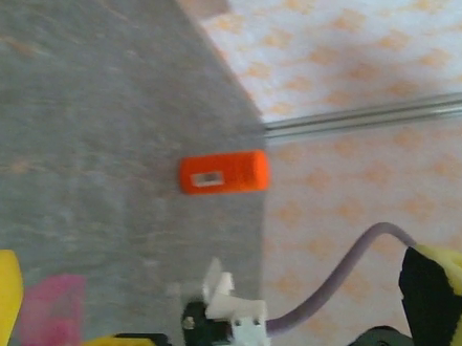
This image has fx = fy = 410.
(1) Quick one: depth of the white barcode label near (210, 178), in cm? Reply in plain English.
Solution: The depth of the white barcode label near (210, 178) is 52.5 cm.
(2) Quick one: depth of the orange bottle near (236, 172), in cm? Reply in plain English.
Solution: The depth of the orange bottle near (236, 172) is 51.0 cm.
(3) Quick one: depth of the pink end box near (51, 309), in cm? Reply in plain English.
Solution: The depth of the pink end box near (51, 309) is 22.6 cm.
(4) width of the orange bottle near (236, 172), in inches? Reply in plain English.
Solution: The real width of the orange bottle near (236, 172) is roughly 1.9 in.
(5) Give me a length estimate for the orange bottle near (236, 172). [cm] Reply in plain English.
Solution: The longest measurement of the orange bottle near (236, 172) is around 11.8 cm.
